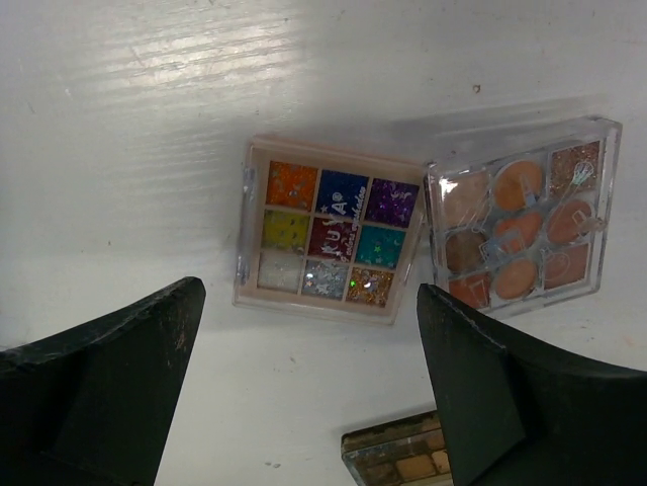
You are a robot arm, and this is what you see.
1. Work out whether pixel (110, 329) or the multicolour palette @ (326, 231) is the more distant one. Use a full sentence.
Ranking pixel (110, 329) and the multicolour palette @ (326, 231) by depth, the farther comes out as the multicolour palette @ (326, 231).
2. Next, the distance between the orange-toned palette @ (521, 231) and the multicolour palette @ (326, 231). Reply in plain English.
Straight-line distance, the orange-toned palette @ (521, 231) to the multicolour palette @ (326, 231): 75 millimeters.
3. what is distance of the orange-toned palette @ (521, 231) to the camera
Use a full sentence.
The camera is separated from the orange-toned palette @ (521, 231) by 151 millimeters.
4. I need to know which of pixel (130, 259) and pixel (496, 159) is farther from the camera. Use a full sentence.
From the camera's viewpoint, the farther of pixel (130, 259) and pixel (496, 159) is pixel (130, 259).
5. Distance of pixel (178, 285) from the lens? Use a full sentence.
As far as I can tell, pixel (178, 285) is 139 millimeters from the camera.
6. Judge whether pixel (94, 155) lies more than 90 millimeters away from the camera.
yes
